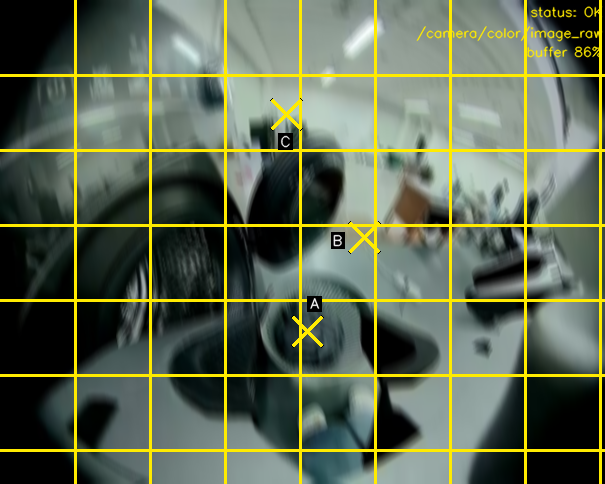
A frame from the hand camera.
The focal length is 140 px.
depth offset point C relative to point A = 138.3 inches
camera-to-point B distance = 50.4 inches
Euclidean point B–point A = 40.9 inches
